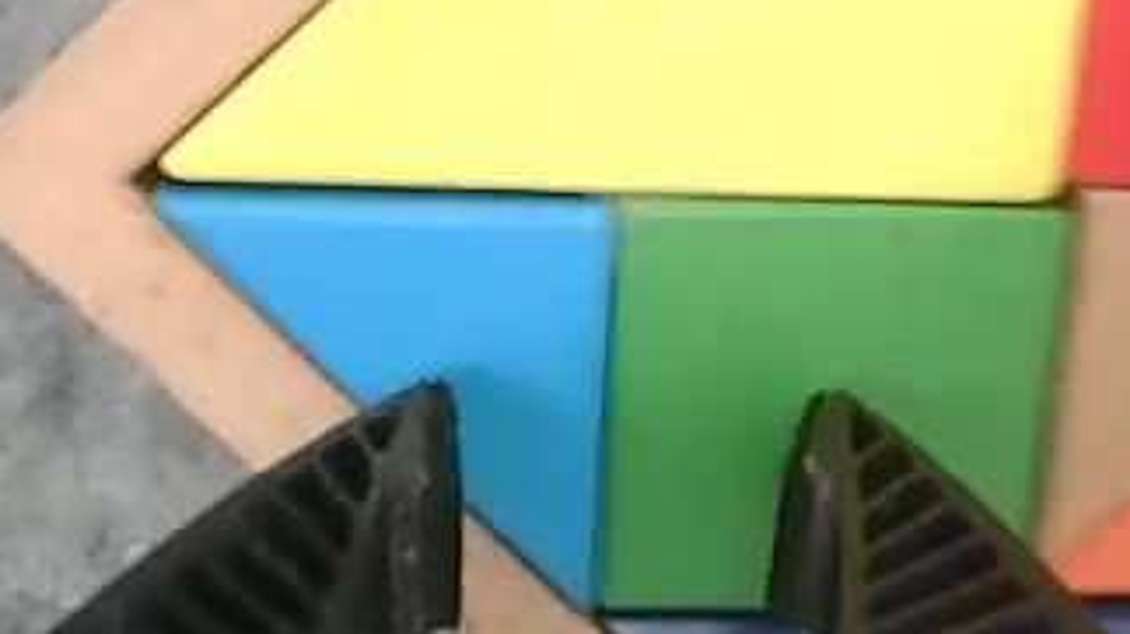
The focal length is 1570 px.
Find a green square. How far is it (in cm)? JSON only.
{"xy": [753, 306], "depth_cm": 13.0}
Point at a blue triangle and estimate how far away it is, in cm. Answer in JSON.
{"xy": [467, 288], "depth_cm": 12.8}
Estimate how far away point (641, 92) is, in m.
0.12
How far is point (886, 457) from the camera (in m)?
0.12
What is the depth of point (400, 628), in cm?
11.7
